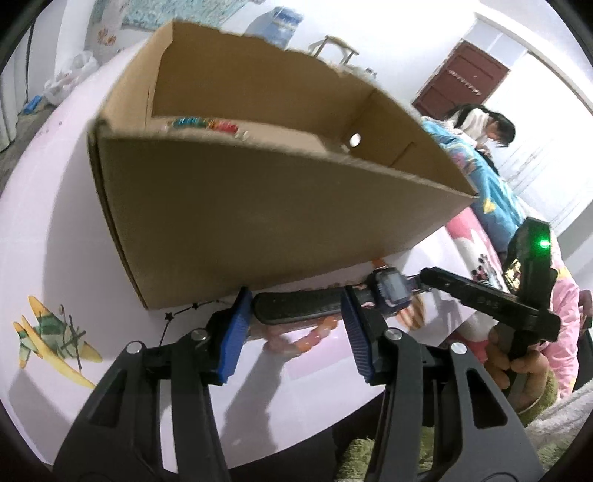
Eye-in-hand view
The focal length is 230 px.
> Camera distance of the spot at pixel 254,97?
Around 23.0 cm.
> which is nearer, the spot at pixel 451,281 or the spot at pixel 345,163
The spot at pixel 345,163.
> Which is farther from the spot the photo was taken from, the spot at pixel 273,210 or the spot at pixel 264,387?
The spot at pixel 264,387.
> distance the spot at pixel 273,210 and the spot at pixel 451,281
Around 21.2 cm.
> Work out how far the spot at pixel 381,327 is from the camera's viewpoint.
Around 8.2 cm.
> what is distance of the spot at pixel 439,94 to the camera
Around 210.5 cm.
> how far is the spot at pixel 264,387 from the spot at pixel 381,327 in real life
Around 8.0 cm.
> Based on this photo, what's the distance between the spot at pixel 345,163 and the spot at pixel 254,97?
Around 23.4 cm.
